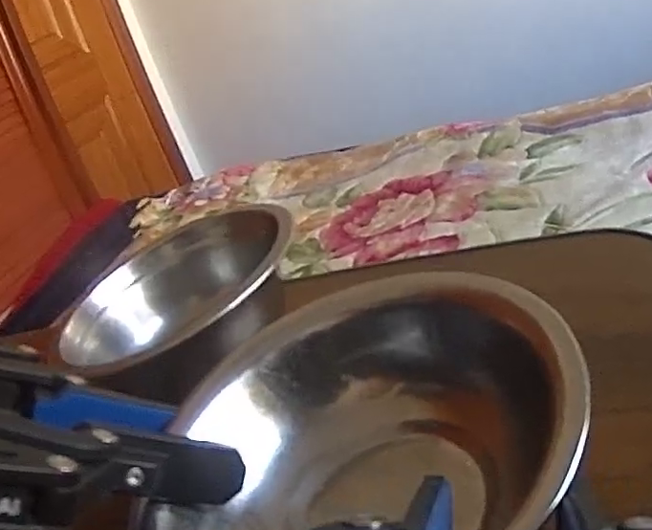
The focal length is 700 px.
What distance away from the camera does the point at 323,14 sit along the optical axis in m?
1.985

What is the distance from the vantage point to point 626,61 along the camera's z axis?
169.6 cm

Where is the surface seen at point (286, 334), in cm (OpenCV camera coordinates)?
(-1.1, 1.8, 18.6)

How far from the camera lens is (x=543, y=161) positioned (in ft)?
3.364

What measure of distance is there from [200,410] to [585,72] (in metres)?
1.820

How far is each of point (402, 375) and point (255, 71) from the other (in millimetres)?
2104

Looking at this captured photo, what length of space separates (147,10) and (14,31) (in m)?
1.025

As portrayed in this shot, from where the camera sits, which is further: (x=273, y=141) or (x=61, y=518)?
(x=273, y=141)

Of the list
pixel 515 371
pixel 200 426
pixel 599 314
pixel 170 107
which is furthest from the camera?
pixel 170 107

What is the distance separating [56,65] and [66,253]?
39.55 inches

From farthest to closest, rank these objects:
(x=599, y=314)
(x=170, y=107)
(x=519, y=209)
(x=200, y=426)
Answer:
(x=170, y=107) → (x=519, y=209) → (x=599, y=314) → (x=200, y=426)

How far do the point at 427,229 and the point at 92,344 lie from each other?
0.694 meters

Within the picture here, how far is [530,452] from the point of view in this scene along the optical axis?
13.6 cm

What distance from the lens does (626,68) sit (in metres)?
1.706

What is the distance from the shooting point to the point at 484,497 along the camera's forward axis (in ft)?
0.467

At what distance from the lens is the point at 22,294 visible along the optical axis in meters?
1.227

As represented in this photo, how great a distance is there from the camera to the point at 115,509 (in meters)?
0.255

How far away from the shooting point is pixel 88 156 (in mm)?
2106

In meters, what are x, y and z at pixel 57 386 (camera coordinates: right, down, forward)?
(-0.082, 0.033, 0.200)

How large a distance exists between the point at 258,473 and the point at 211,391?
2.4 centimetres

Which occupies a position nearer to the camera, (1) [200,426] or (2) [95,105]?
(1) [200,426]

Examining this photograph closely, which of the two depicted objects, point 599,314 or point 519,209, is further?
point 519,209

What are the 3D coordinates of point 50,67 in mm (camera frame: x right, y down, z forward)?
(-872, -602, 2008)
